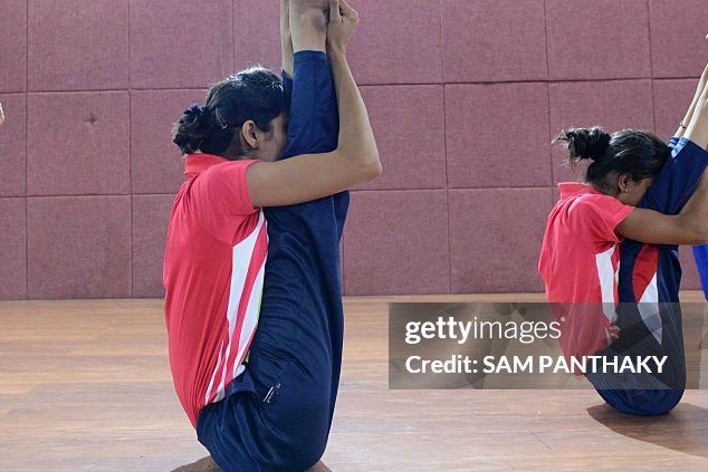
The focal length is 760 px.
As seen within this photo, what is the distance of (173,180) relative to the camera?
5.21m

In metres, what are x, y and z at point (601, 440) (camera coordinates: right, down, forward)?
(0.54, 0.45, 1.74)

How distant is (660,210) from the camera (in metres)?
1.90

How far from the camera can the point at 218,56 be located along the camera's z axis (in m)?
5.27

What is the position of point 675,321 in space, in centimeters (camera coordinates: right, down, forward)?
(76, 20, 191)

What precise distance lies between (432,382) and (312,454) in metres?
1.02

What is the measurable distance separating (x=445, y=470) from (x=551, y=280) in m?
0.74

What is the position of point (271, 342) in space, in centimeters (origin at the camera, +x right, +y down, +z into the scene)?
(-15, 19, 136)

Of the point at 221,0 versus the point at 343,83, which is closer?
the point at 343,83

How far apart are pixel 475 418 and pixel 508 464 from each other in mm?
375

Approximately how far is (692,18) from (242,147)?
198 inches

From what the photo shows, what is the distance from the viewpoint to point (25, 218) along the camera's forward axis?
5.12 metres

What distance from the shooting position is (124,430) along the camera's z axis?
1.80 meters

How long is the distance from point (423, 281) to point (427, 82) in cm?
140

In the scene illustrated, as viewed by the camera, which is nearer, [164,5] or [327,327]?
[327,327]

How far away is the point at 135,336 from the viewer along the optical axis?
337cm

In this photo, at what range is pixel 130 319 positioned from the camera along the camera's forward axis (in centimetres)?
400

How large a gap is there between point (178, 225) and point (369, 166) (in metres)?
0.37

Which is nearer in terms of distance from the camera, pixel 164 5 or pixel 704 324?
pixel 704 324

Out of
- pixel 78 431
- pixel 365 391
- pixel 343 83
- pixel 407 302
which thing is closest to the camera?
pixel 343 83

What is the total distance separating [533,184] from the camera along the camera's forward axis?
17.8ft

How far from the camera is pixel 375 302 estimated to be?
4819 millimetres

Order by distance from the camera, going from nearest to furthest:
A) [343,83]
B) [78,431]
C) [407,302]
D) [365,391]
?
[343,83]
[78,431]
[365,391]
[407,302]
